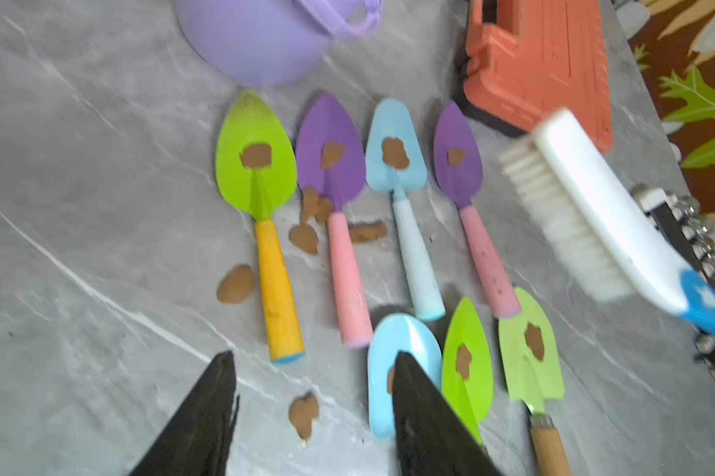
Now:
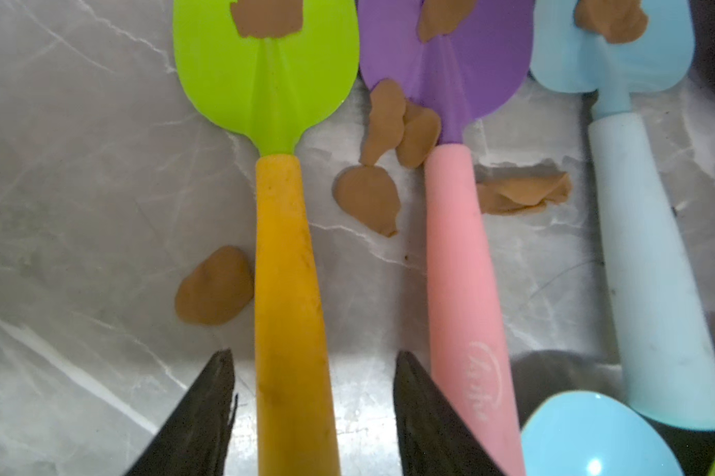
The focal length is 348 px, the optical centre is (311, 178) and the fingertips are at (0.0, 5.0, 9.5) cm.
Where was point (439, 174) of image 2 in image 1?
[333, 225]
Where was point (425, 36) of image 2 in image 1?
[324, 167]
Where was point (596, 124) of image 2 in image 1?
[394, 203]
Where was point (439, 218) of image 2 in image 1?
[335, 245]
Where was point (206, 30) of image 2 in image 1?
[229, 165]
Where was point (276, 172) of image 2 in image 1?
[265, 228]
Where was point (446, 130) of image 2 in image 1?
[335, 207]
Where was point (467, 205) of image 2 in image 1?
[345, 238]
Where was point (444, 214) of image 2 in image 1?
[337, 242]
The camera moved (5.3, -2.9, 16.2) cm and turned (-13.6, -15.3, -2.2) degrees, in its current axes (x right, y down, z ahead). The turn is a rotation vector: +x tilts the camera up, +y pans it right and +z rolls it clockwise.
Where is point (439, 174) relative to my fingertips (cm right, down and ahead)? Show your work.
In image 1: (333, 225)
Lens distortion: small, but non-square pixels can throw off triangulation
Depth by eye ≈ 12.9 cm
Right of the camera = (x − centre x) × depth ÷ focal length = (439 − 311) × 12.9 ÷ 348 = 4.7 cm
Down from the camera = (y − centre y) × depth ÷ focal length = (174 − 178) × 12.9 ÷ 348 = -0.1 cm
Offset = (right, down, depth) − fingertips = (4.7, -0.1, 12.9) − (0.0, 5.0, 9.5) = (4.7, -5.1, 3.4) cm
Would the fingertips close on that exact spot? no
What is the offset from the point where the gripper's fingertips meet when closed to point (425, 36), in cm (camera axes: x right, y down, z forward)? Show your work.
In image 1: (324, 167)
Lens distortion: small, but non-square pixels can throw off triangulation
Depth by eye ≈ 14.5 cm
Right of the camera ≈ 4.7 cm
Down from the camera ≈ -5.6 cm
Offset = (right, down, depth) − fingertips = (4.7, -5.6, 14.5) − (0.0, 5.0, 9.5) = (4.7, -10.6, 5.0) cm
Would the fingertips close on that exact spot? no
